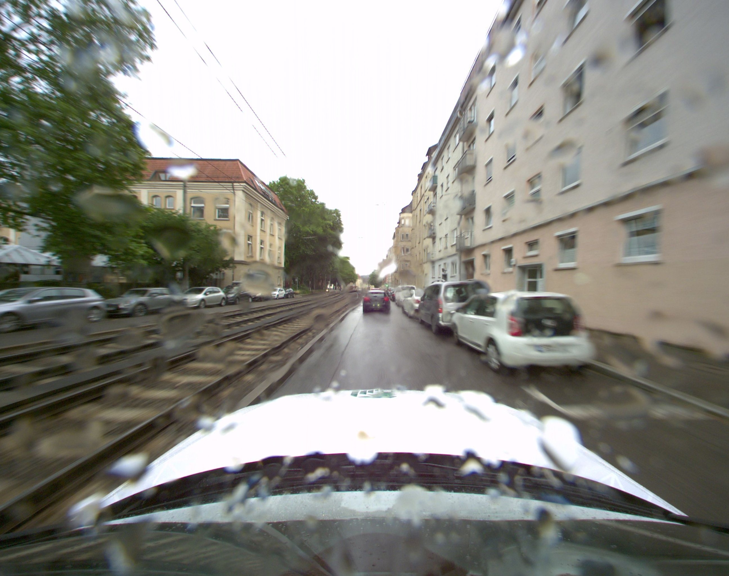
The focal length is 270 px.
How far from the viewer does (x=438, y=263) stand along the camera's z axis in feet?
95.4

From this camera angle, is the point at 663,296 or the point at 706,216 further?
the point at 663,296

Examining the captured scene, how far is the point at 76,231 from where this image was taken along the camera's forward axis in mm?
14368

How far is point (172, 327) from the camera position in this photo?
933cm

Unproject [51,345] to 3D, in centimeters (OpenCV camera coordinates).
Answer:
(-751, 137, 644)

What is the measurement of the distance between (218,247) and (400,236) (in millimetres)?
46055

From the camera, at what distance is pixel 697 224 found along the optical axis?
578 centimetres

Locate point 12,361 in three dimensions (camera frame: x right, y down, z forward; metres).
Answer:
(-6.75, 1.40, 5.16)

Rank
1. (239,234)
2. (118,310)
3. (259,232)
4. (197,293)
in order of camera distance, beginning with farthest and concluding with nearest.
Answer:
(259,232) → (239,234) → (197,293) → (118,310)

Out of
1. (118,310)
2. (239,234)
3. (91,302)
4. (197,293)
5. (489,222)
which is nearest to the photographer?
(91,302)

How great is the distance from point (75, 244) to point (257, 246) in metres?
24.1

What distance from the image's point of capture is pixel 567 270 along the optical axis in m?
9.61

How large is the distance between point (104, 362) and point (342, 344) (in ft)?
16.4

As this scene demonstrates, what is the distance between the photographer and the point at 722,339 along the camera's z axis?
5329 mm

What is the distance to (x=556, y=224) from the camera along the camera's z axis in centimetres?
1025

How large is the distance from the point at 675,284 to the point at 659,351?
159 cm

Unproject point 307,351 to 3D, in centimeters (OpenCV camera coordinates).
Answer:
(-142, 147, 625)

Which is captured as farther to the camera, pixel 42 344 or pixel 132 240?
pixel 132 240

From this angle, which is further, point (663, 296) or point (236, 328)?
point (236, 328)

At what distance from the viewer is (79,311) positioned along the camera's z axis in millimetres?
10710

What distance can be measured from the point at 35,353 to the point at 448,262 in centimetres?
2425

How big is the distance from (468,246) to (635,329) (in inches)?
477

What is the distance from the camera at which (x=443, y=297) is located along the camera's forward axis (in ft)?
28.8
